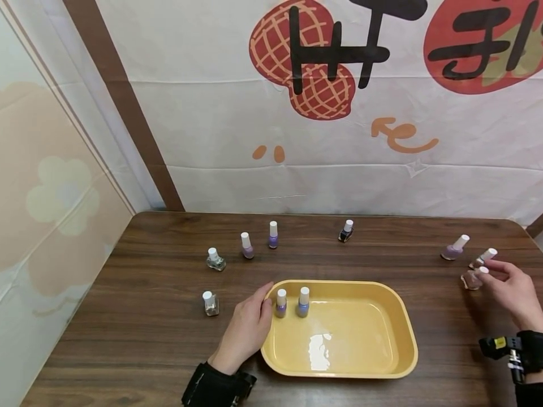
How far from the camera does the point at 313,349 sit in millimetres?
471

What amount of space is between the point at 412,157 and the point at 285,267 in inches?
15.19

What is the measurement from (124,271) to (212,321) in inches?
9.47

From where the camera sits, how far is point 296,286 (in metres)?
0.505

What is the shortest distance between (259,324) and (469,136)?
563mm

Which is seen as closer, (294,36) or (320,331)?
(294,36)

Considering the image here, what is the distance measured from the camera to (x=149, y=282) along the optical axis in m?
0.587

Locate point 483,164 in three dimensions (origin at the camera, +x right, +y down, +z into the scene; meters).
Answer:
(0.470, -0.096, 0.579)

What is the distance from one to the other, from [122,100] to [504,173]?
2.644ft

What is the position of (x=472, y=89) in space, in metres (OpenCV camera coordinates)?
(0.353, -0.223, 0.459)

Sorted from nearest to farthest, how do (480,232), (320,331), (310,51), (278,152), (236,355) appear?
(236,355), (310,51), (320,331), (278,152), (480,232)

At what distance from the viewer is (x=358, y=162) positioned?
1.944ft

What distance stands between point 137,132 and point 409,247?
65.3cm

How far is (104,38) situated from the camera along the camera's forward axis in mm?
418

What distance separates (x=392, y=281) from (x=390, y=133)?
0.341 m

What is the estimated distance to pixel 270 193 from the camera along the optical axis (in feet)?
2.183

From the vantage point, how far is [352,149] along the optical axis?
1.852ft

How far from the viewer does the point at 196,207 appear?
2.352 feet

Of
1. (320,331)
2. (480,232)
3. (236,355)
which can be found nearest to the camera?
(236,355)

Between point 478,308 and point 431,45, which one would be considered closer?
point 431,45

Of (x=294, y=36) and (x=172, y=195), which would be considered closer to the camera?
(x=294, y=36)

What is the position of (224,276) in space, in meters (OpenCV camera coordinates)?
(-0.099, 0.172, 0.586)

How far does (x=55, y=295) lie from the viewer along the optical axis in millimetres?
502
